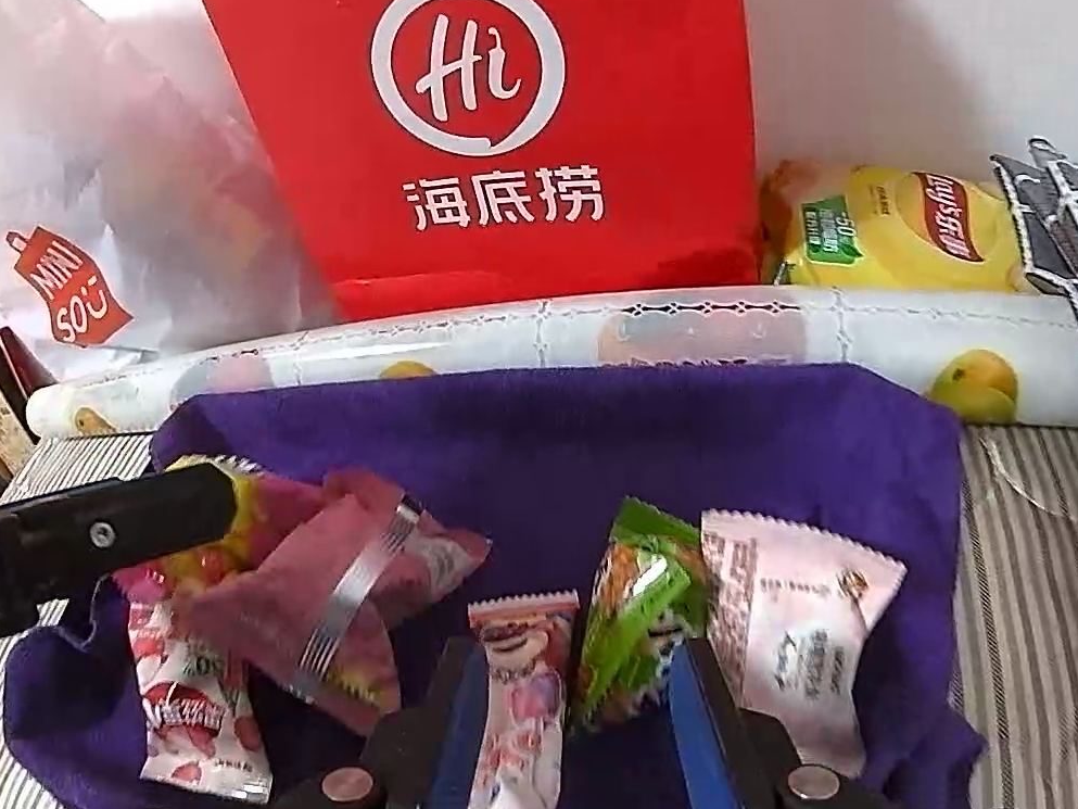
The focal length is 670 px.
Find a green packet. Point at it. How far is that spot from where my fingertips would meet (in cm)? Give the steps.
Where the fingertips would meet: pixel (583, 672), depth: about 12.9 cm
Green packet: pixel (651, 584), depth: about 16.9 cm
Ahead = object depth - fingertip depth = 16.9 - 12.9 = 4.0 cm
Right of the fingertips: about 1.8 cm
Down from the fingertips: about -1.2 cm
Distance = sqrt(ahead^2 + right^2 + down^2) = sqrt(4.0^2 + 1.8^2 + (-1.2)^2) = 4.5 cm
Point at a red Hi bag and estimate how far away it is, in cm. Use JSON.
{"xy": [477, 11], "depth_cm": 20.8}
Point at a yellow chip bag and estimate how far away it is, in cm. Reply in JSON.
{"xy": [838, 226], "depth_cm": 29.3}
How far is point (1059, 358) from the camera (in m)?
0.227
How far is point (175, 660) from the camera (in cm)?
20.1
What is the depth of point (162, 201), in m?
0.284
